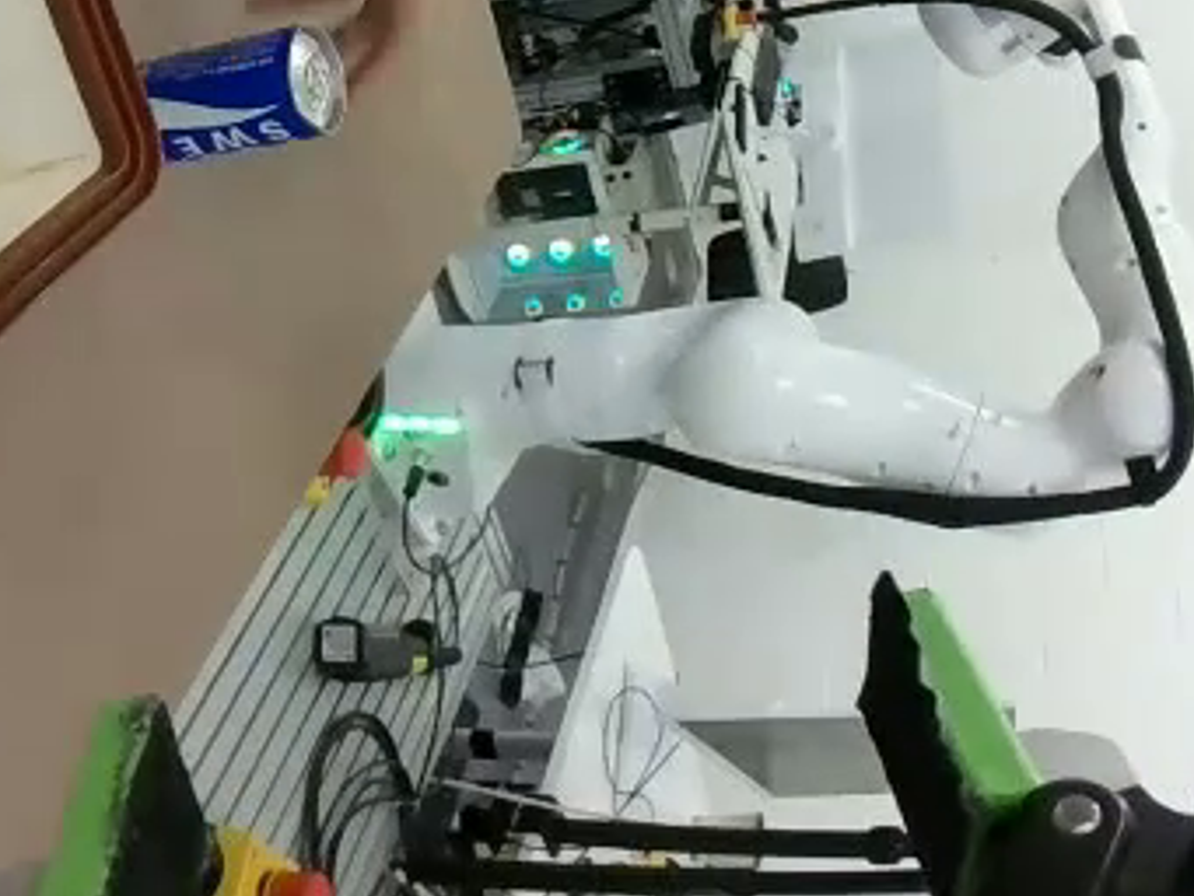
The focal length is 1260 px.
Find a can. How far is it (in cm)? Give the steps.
Position in the image: (264, 89)
Edges: (235, 40), (261, 145)
Size in the image = √((261 − 235)² + (145 − 40)²) = 108 px
Real size ≈ 5.0 cm
Distance from the camera = focal length × real size / size in the image = 1260 × 5.0 / 108 = 58.3 cm
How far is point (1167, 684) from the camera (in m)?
2.677
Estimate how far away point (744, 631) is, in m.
3.555
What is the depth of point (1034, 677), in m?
2.902
